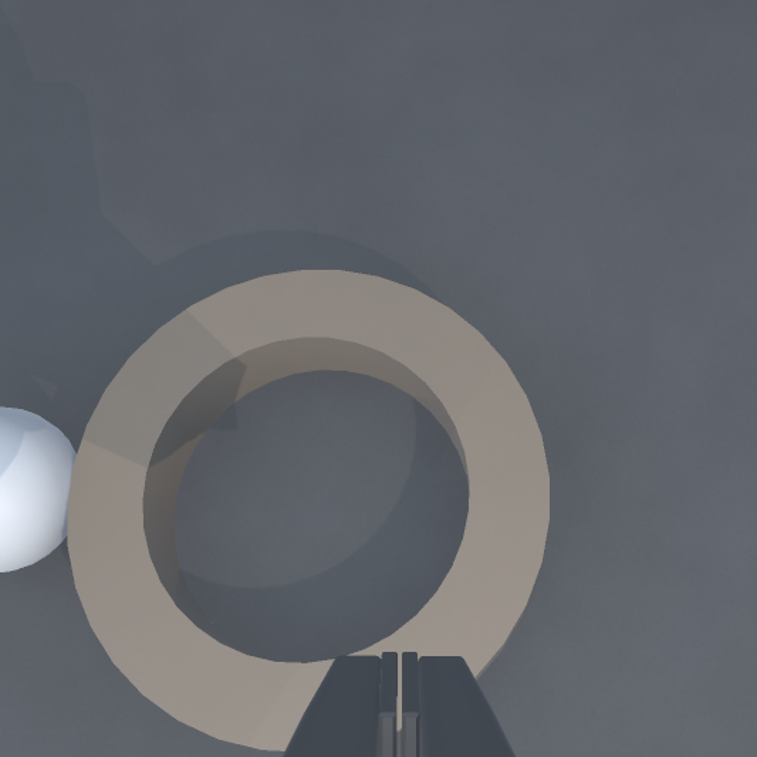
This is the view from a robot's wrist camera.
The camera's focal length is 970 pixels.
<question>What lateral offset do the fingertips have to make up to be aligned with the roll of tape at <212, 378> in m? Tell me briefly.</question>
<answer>0.046 metres to the left, roughly.</answer>
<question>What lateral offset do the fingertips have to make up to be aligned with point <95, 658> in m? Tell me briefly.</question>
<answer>0.075 metres to the left, roughly.</answer>
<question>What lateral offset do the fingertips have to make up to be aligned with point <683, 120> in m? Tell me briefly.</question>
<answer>0.080 metres to the right, roughly.</answer>
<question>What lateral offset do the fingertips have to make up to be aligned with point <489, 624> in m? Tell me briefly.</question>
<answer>0.019 metres to the right, roughly.</answer>
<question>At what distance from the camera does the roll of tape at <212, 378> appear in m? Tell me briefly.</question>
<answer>About 0.237 metres.</answer>
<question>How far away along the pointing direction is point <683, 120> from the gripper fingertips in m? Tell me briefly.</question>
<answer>Around 0.146 metres to go.</answer>
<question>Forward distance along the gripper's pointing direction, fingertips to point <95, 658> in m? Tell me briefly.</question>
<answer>Estimated 0.092 metres.</answer>
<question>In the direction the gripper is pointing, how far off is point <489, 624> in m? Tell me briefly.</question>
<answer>About 0.066 metres along the axis.</answer>
